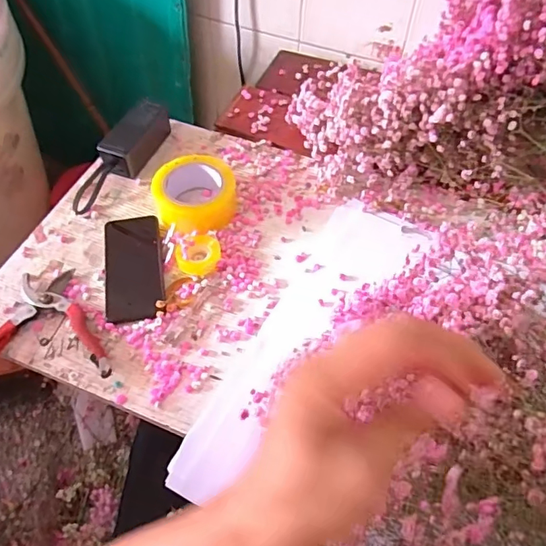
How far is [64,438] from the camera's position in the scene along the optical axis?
44.15 inches

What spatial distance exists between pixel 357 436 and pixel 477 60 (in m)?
0.668

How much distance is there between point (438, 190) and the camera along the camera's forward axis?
74.7cm

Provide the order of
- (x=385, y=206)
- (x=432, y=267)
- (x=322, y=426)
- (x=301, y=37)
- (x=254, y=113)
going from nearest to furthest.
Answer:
(x=322, y=426)
(x=432, y=267)
(x=385, y=206)
(x=254, y=113)
(x=301, y=37)

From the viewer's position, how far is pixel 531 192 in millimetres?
740

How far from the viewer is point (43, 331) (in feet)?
1.944

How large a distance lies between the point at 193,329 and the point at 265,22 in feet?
2.328

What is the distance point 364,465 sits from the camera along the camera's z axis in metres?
0.194

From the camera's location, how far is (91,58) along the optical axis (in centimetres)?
125.3

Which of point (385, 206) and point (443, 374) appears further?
point (385, 206)

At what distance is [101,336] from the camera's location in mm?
587

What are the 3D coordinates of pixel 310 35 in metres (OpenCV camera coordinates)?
(0.071, -0.459, 0.993)

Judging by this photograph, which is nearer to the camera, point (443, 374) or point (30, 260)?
point (443, 374)

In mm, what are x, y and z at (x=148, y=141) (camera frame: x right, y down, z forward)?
(-197, -204, 775)

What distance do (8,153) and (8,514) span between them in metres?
0.794

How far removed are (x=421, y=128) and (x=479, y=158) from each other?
0.087m

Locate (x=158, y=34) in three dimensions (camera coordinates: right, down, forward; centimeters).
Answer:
(-25.2, -51.7, 110.2)

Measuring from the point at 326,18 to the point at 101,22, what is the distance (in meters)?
0.555

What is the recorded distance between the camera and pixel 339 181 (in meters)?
0.733

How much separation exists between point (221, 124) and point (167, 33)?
1.268 ft

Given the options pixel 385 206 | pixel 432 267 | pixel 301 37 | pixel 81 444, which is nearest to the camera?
pixel 432 267

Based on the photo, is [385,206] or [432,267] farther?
[385,206]

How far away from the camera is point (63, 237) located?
0.692 meters
